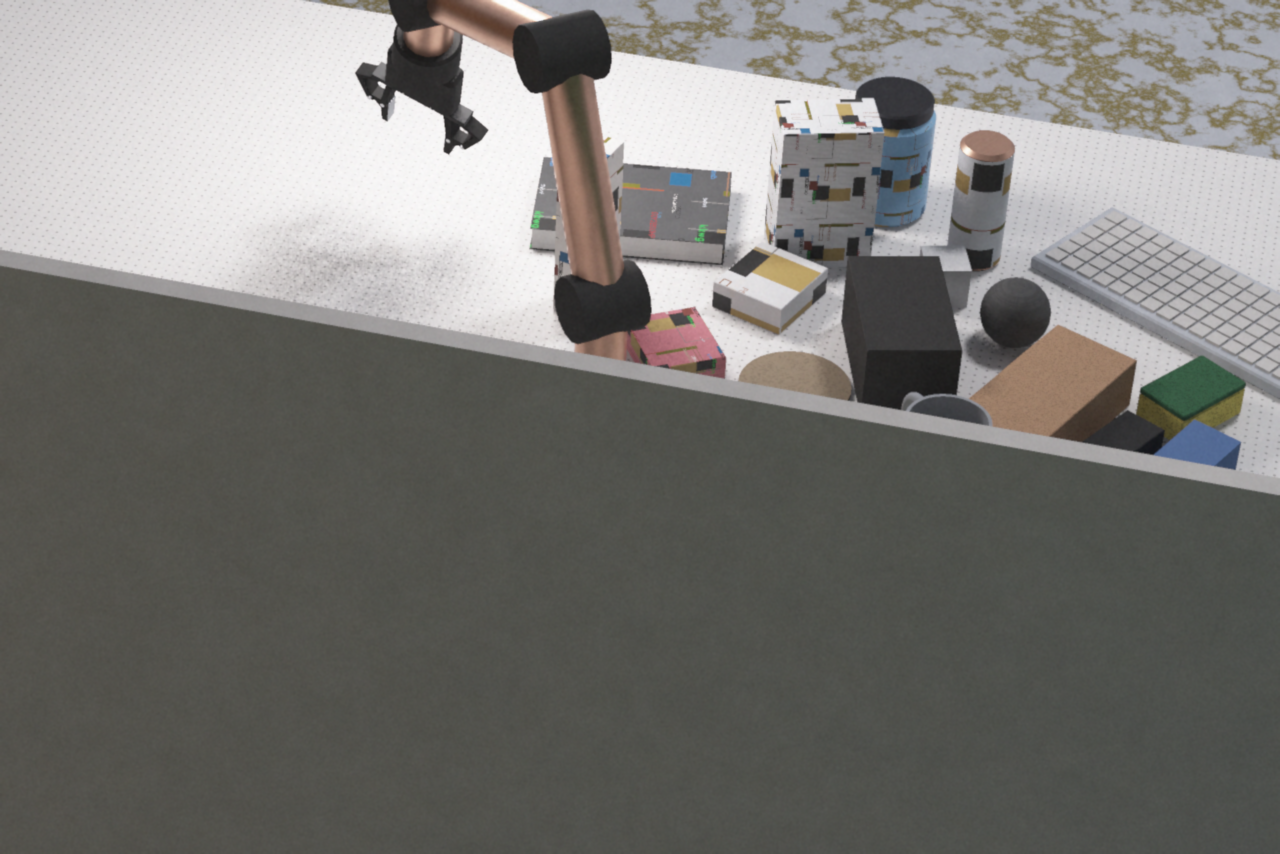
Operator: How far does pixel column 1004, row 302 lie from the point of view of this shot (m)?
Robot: 3.06
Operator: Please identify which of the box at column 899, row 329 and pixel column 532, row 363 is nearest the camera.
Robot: pixel column 532, row 363
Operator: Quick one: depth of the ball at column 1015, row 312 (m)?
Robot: 3.05
